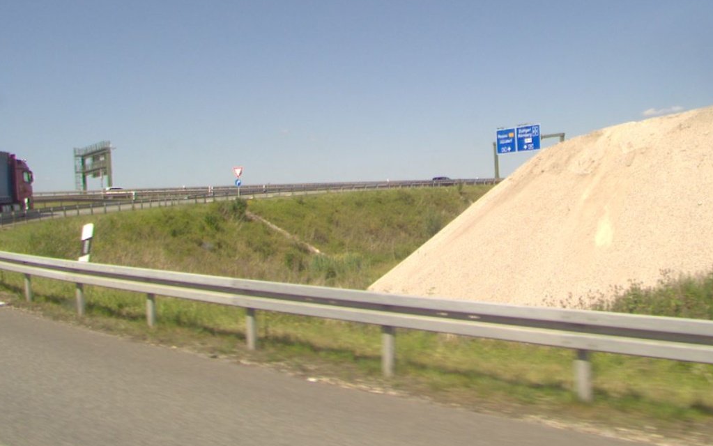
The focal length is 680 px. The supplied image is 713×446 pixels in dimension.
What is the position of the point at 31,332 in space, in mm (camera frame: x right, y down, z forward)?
(-4116, 1334, 9209)

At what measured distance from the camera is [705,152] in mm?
30876

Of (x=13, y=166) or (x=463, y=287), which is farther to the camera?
(x=13, y=166)

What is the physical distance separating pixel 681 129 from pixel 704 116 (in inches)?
53.4

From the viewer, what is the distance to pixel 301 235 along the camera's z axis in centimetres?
6421

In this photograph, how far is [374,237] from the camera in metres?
70.5

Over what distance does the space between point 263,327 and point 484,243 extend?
26141 mm

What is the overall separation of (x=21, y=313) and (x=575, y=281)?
22271 mm

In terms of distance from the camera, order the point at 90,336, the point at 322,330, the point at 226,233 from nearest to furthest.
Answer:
the point at 90,336 → the point at 322,330 → the point at 226,233

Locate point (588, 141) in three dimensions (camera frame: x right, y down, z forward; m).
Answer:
(13.13, -4.41, 37.50)

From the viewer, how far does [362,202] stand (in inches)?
3077

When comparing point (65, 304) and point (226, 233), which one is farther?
point (226, 233)

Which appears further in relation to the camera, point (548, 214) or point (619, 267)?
point (548, 214)

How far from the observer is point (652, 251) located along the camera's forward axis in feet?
89.5

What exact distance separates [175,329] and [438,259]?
92.4 ft

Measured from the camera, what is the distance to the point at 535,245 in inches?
1243

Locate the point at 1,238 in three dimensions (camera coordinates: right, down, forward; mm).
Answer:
(-14398, 578, 29541)

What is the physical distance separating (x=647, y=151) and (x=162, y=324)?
29685 millimetres

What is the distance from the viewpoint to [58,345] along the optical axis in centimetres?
831

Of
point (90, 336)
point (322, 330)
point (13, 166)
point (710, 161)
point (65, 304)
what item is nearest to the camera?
point (90, 336)

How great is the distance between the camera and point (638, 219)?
29298 millimetres

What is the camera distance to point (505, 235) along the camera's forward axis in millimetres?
33576

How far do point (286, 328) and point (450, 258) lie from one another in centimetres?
2664
